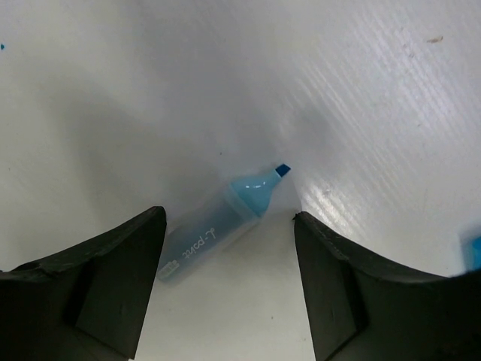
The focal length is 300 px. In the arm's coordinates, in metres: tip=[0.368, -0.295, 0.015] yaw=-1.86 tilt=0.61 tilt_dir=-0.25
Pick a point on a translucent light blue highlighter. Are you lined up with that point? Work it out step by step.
Translucent light blue highlighter: pixel (234, 208)
Where the gripper would land if it went straight down: (228, 216)
Offset right in the picture ~ 0.003 m
Offset up in the picture ~ 0.005 m
Picture right, in the arm's axes = (cos(yaw), sin(yaw)) = (cos(-1.86), sin(-1.86)) = (-0.285, -0.958)
Picture up, in the arm's axes = (-sin(yaw), cos(yaw)) = (0.958, -0.285)
Move = offset right * picture right + offset up * picture up = 0.003 * (-0.285, -0.958) + 0.005 * (0.958, -0.285) = (0.004, -0.004) m
Goal = tip + move = (0.368, -0.295) + (0.004, -0.004) = (0.372, -0.299) m
Distance to move = sqrt(0.004**2 + (-0.004)**2) = 0.006 m
Lined up (within 0.02 m)? 0.006 < 0.02, so yes
